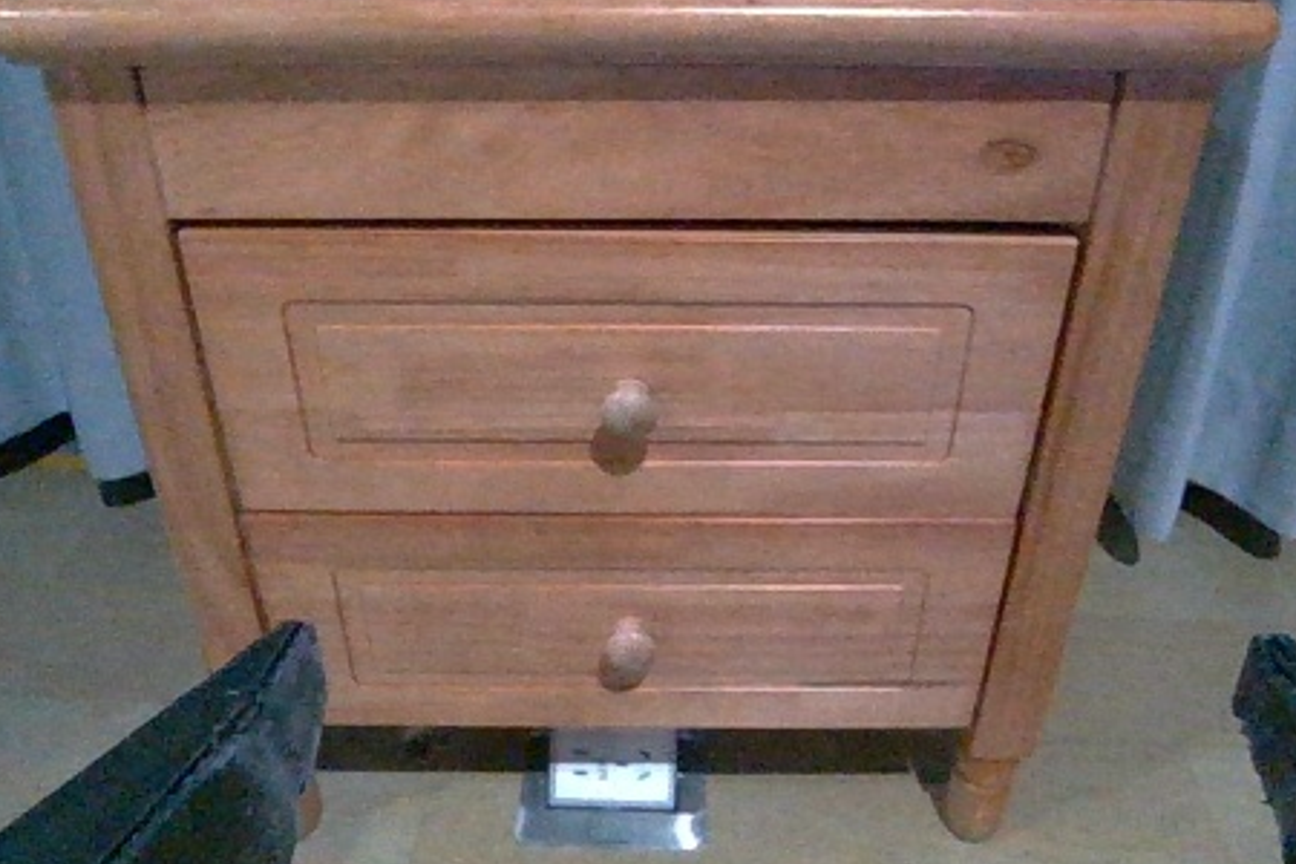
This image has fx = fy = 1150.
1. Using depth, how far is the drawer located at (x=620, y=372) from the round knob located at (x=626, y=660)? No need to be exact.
Approx. 16 centimeters.
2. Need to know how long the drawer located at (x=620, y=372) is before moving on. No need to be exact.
Approx. 36 centimeters.
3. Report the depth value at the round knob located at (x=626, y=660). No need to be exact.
Approx. 58 centimeters.
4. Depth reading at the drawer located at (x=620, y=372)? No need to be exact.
Approx. 49 centimeters.
